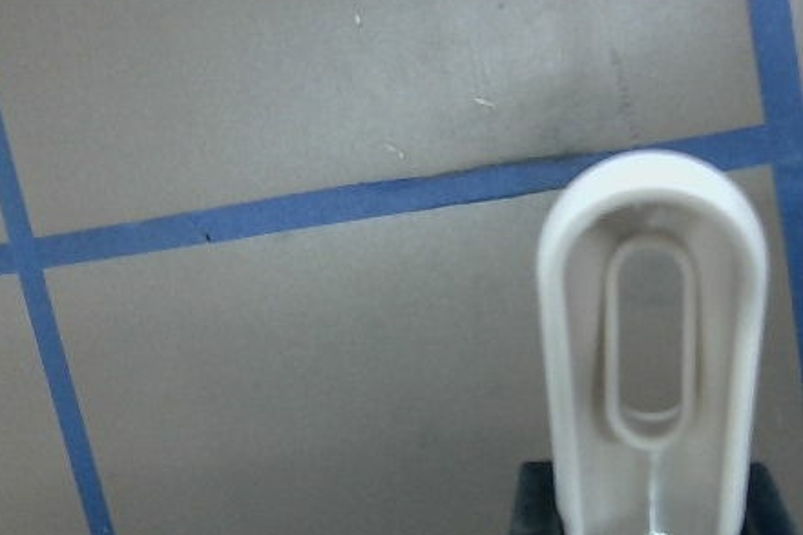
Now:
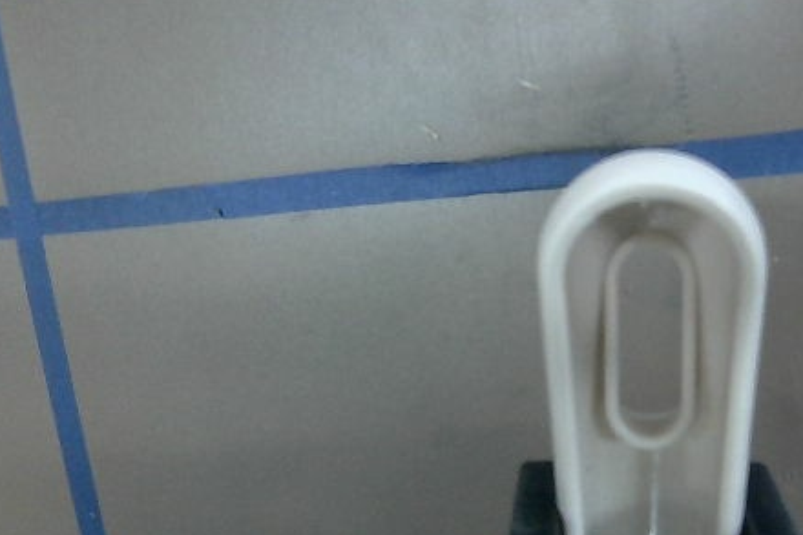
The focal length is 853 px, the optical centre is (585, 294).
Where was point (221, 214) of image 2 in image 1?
[208, 238]
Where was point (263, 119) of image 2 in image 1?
[241, 148]
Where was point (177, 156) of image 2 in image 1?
[164, 187]
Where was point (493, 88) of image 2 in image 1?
[452, 107]
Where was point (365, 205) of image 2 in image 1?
[341, 223]
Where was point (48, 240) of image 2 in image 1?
[48, 272]
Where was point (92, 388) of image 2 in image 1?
[97, 409]
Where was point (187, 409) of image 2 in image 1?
[187, 425]
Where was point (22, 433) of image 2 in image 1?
[34, 456]
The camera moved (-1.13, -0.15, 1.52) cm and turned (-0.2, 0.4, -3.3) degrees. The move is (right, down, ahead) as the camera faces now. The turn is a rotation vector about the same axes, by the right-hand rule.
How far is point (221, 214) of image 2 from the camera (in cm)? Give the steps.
Same point in image 1: (208, 238)
Lens distortion: small
With the camera's turn undone = (208, 238) rotated by (0.2, -0.4, 3.3) degrees = (205, 213)
Disparity in x = 205 - 221 = -16 px
Pixels from centre = 205 - 585 = -380 px
Depth = (focal length * move right - pixels from centre * move ahead) / disparity = (853 * (-1.13) - (-380) * 1.52) / (-16) = (-963.89 - (-577.6)) / (-16) = -386.29 / (-16) = 24.1 cm
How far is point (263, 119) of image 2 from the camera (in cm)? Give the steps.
Same point in image 1: (241, 148)
Lens distortion: small
With the camera's turn undone = (241, 148) rotated by (0.2, -0.4, 3.3) degrees = (243, 125)
Disparity in x = 243 - 263 = -20 px
Pixels from centre = 243 - 585 = -342 px
Depth = (focal length * move right - pixels from centre * move ahead) / disparity = (853 * (-1.13) - (-342) * 1.52) / (-20) = (-963.89 - (-519.84)) / (-20) = -444.05 / (-20) = 22.2 cm
